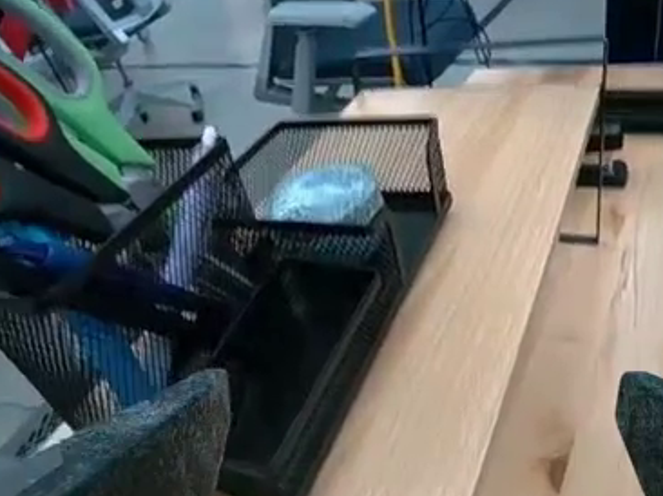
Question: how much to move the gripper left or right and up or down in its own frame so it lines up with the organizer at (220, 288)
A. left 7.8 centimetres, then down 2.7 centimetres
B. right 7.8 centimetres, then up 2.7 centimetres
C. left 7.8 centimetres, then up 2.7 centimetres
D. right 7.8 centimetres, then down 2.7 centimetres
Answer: A. left 7.8 centimetres, then down 2.7 centimetres

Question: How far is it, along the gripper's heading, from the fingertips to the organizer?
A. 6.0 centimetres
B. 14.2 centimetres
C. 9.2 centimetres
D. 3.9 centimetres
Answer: B. 14.2 centimetres

